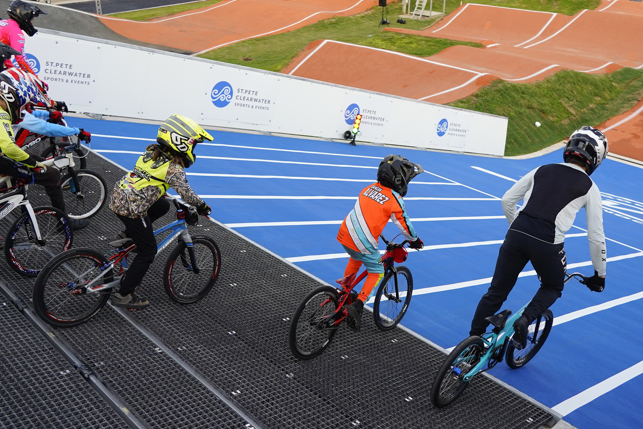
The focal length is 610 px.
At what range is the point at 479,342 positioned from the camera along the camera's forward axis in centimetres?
534

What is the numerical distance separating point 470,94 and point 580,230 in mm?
10622

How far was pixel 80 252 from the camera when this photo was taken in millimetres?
5613

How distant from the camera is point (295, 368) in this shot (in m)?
5.69

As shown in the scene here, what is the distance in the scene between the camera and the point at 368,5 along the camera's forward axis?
130 ft

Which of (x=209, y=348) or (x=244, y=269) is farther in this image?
(x=244, y=269)

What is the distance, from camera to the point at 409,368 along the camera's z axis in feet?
19.4

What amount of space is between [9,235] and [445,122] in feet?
46.2

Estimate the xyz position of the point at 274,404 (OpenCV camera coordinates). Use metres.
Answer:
(-0.38, 1.56, 5.15)

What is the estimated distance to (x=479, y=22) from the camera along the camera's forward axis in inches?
1398

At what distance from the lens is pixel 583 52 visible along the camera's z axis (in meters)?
31.0

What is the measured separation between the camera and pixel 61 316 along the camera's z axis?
5.85m

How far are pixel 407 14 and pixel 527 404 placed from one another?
35314mm

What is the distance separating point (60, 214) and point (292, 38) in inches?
1091

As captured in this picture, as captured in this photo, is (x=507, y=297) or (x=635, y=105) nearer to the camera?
(x=507, y=297)

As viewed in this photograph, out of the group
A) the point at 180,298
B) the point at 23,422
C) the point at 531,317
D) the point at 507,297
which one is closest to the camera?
the point at 23,422

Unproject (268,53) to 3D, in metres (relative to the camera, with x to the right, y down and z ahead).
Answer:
(-2.54, -7.90, 29.77)

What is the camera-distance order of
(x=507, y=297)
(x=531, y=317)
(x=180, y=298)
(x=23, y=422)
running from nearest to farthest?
(x=23, y=422) < (x=531, y=317) < (x=180, y=298) < (x=507, y=297)

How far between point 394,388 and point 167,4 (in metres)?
39.9

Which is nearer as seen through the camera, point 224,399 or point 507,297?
point 224,399

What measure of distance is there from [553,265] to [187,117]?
8051 millimetres

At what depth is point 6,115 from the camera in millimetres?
6044

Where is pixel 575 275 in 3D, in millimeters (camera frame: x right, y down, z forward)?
(2408, 573, 5663)
